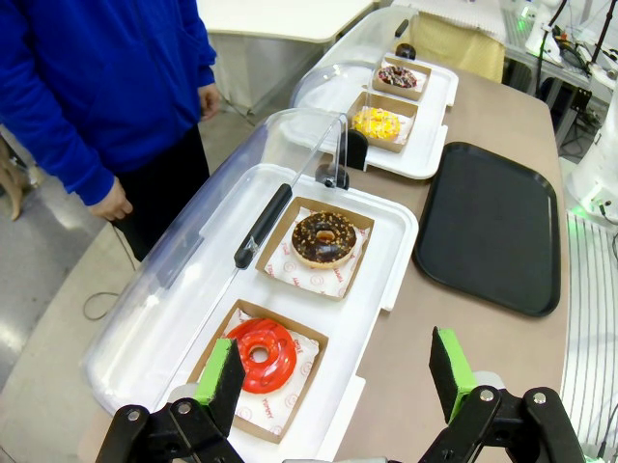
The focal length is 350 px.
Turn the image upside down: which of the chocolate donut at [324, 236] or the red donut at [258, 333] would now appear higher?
the red donut
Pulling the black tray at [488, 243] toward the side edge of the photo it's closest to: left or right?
right
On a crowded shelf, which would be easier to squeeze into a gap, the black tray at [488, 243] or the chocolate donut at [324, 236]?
the chocolate donut
